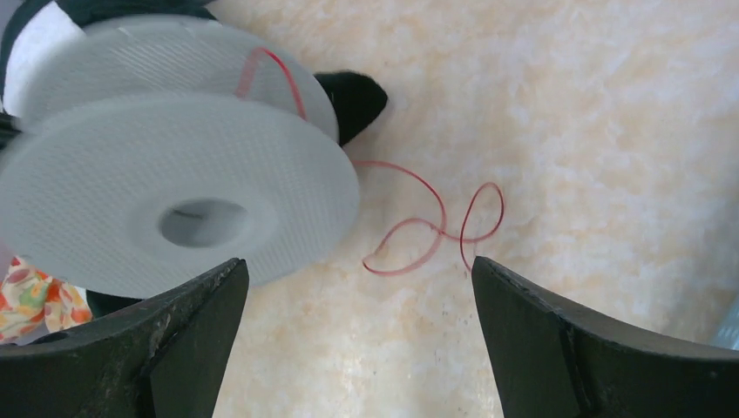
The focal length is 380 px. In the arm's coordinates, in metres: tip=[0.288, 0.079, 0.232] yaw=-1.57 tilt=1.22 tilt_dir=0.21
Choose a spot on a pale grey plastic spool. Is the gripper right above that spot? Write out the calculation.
Pale grey plastic spool: pixel (132, 154)
Spot straight below the gripper: (484, 298)
Error right in the picture ~ -0.099 m
Error up in the picture ~ 0.052 m
Picture right, in the arm's axes = (cos(yaw), sin(yaw)) = (cos(-1.57), sin(-1.57)) = (0.001, -1.000)
Picture up, in the arm's axes = (-sin(yaw), cos(yaw)) = (1.000, 0.001)
Move = error right * picture right + error up * picture up = -0.099 * (0.001, -1.000) + 0.052 * (1.000, 0.001) = (0.052, 0.099) m
New position = tip + move = (0.288, 0.079) + (0.052, 0.099) = (0.340, 0.178) m
Length of the move = sqrt(0.052**2 + 0.099**2) = 0.112 m
Lined up (within 0.02 m)? 0.112 >= 0.02, so no
